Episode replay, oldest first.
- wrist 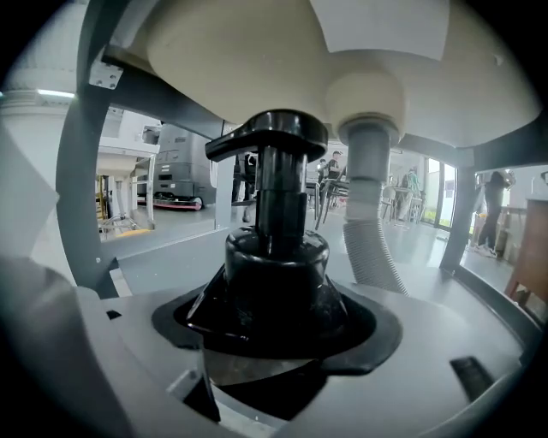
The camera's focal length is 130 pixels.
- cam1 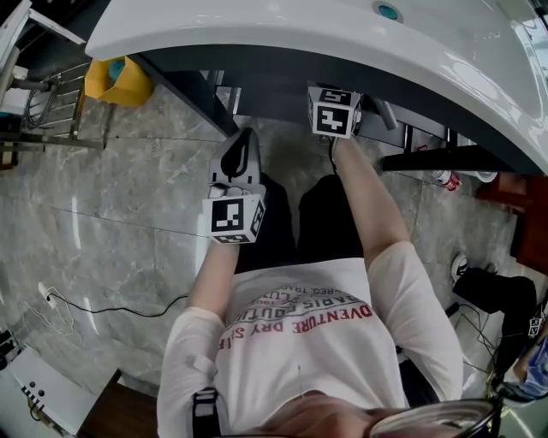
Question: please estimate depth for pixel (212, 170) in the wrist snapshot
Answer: Roughly 1398 millimetres from the viewpoint.

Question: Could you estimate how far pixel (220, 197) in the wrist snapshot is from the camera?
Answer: Maybe 350 millimetres.

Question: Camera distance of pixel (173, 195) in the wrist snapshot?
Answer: Close to 1053 millimetres.

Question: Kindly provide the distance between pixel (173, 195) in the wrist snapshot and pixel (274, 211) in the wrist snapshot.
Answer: Roughly 1383 millimetres.

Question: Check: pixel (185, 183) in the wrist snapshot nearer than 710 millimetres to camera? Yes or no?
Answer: No.

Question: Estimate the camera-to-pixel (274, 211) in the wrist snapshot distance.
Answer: Roughly 69 millimetres from the viewpoint.

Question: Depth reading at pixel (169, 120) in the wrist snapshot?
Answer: The depth is 176 millimetres.

